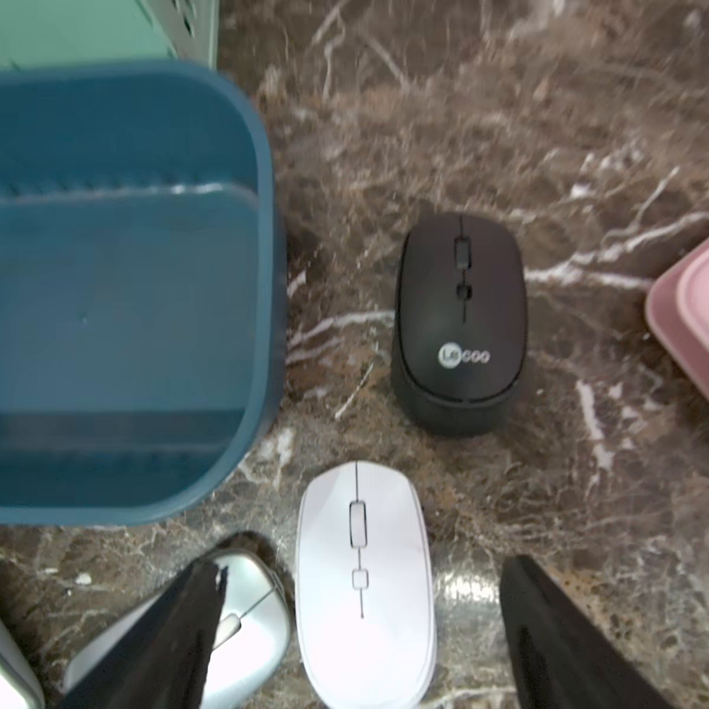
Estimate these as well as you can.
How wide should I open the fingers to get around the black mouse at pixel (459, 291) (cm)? 5.6 centimeters
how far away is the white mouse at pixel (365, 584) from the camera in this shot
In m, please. 0.163 meters
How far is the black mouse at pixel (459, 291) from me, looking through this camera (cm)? 17.3 centimeters
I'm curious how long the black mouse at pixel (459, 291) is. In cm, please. 9.5 centimeters
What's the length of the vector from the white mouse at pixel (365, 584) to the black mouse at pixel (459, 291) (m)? 0.121 meters
